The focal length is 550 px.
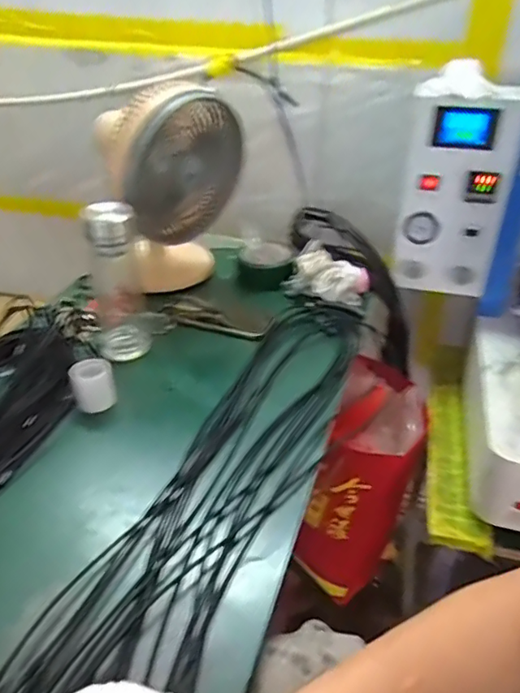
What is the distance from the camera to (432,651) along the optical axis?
1.214 feet

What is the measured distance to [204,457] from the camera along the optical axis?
0.60 meters

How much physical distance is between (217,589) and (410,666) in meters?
0.18

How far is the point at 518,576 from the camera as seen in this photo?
37.7 centimetres

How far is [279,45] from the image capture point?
1.03 meters

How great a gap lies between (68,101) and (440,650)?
1.21 meters

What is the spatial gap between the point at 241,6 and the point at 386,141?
0.38 meters

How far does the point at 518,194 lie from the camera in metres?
0.79

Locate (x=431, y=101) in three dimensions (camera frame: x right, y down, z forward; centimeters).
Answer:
(25.8, -37.1, 82.5)

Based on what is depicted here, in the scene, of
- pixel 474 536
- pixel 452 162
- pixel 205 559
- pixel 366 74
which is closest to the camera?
pixel 205 559

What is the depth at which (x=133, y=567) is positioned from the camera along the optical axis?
0.48m

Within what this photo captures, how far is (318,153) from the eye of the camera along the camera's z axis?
1.16 m

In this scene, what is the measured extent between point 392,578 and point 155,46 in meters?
1.30

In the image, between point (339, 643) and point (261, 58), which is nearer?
point (339, 643)

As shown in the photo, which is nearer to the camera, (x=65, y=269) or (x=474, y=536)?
(x=474, y=536)

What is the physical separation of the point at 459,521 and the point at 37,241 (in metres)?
1.22

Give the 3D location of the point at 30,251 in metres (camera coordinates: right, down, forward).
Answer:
(-0.620, -0.258, 1.476)

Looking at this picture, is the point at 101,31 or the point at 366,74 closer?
the point at 366,74

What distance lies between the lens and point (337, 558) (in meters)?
0.87

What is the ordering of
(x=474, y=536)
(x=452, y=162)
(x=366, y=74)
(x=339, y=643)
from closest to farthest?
(x=339, y=643)
(x=474, y=536)
(x=452, y=162)
(x=366, y=74)

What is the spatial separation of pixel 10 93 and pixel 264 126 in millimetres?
676

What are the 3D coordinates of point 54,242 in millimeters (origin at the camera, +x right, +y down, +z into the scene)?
(-533, -271, 1420)

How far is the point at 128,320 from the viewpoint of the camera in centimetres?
79.9
